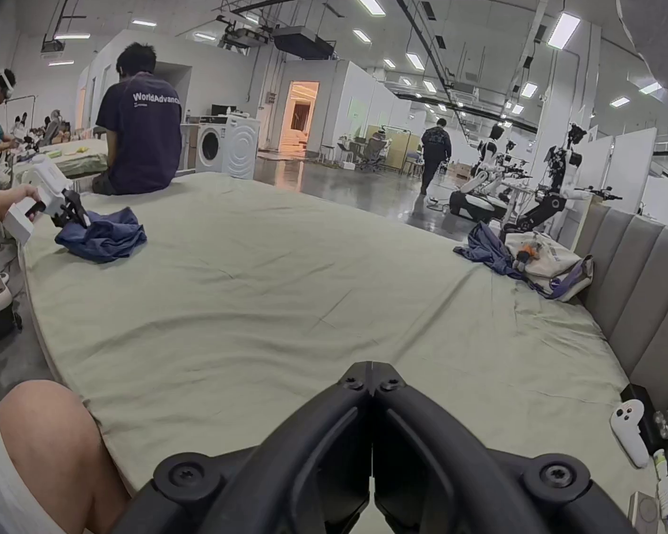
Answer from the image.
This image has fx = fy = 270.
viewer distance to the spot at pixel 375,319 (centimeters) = 47.4
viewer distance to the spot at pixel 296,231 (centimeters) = 81.1
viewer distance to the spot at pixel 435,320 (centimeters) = 49.2
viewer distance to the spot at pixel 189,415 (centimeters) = 24.9
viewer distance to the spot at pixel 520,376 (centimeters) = 35.8
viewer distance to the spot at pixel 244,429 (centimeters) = 25.1
